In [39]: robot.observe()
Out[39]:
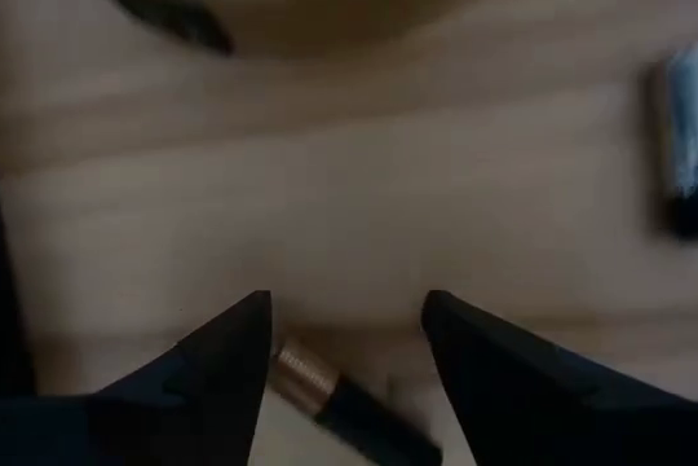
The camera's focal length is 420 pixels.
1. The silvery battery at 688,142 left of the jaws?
no
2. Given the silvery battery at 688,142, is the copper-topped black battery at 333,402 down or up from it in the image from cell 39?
down
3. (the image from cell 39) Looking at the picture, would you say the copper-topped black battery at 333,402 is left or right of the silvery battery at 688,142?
left
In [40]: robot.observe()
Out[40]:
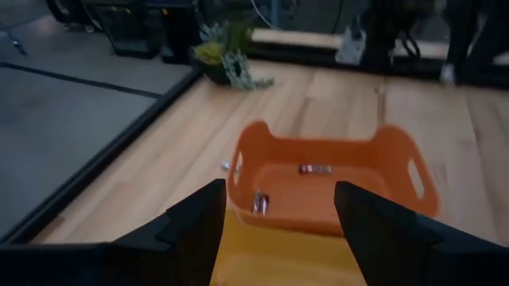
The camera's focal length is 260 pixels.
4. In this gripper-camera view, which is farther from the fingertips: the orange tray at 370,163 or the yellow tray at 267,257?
the orange tray
